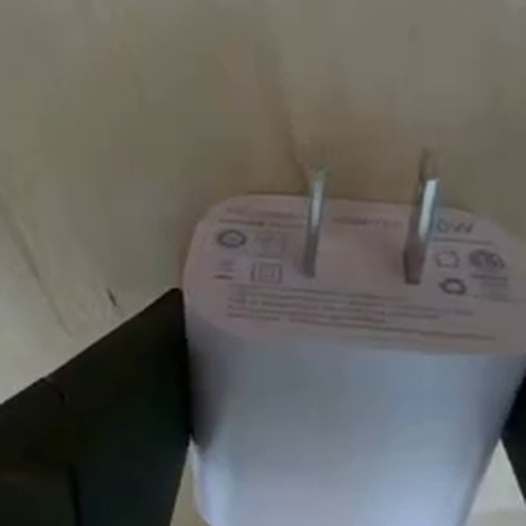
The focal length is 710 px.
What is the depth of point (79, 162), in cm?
9.9
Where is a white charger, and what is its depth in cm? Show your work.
Position in the image: (356, 367)
Edges: (191, 358), (525, 371)
Span in the image = sqrt((525 - 191)**2 + (371 - 358)**2) = 334 px
True span ~ 3.9 cm
Distance from the camera = focal length * true span / span in the image = 710 * 3.9 / 334 = 8.3 cm
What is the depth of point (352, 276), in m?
0.09
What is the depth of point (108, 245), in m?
0.11
